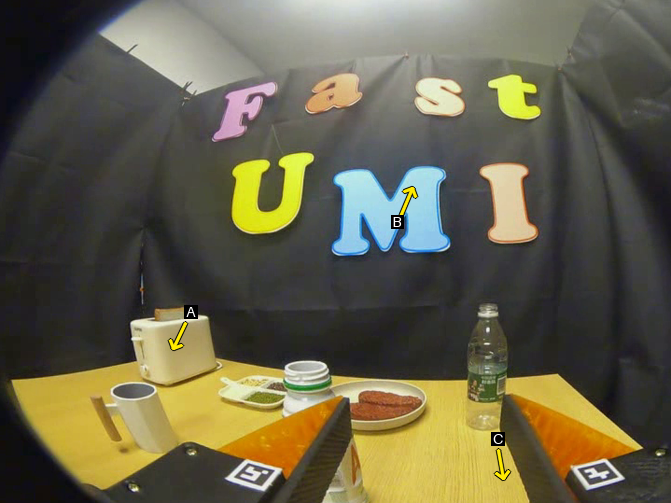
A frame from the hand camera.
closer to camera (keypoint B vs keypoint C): keypoint C
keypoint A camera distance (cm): 72
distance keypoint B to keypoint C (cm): 91
